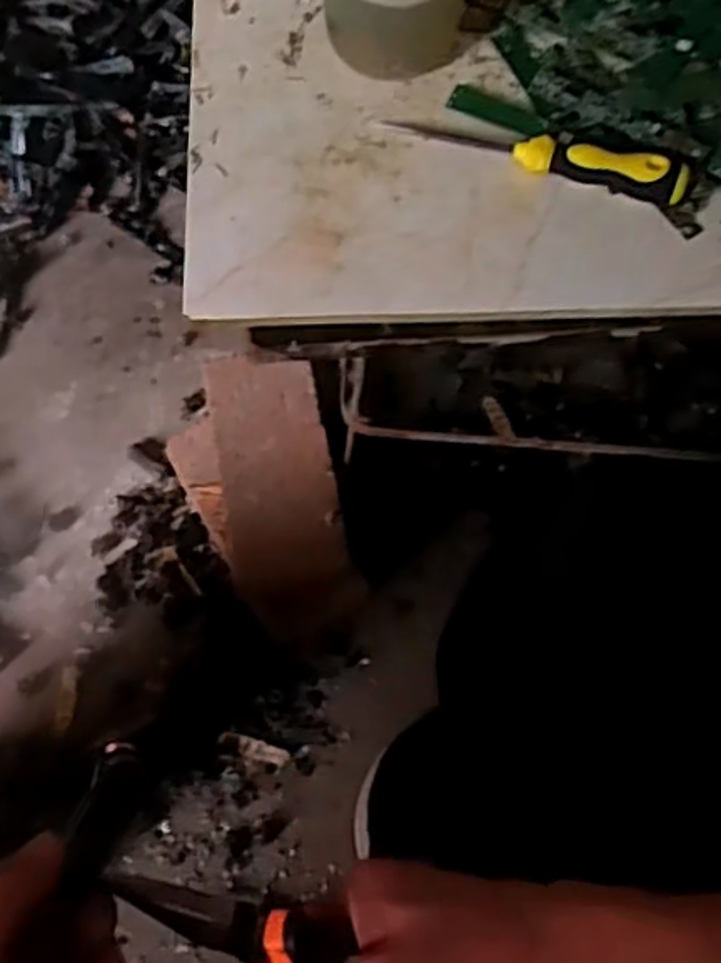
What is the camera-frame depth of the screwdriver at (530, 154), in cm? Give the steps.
Edges: (383, 124), (695, 169)
Real span across the view: about 16.6 cm
Span in pixels = sqrt((695 - 383)^2 + (169 - 124)^2) = 315 px
Focal length: about 930 px
Depth = focal length * real span / span in pixels = 930 * 16.6 / 315 = 49.0 cm
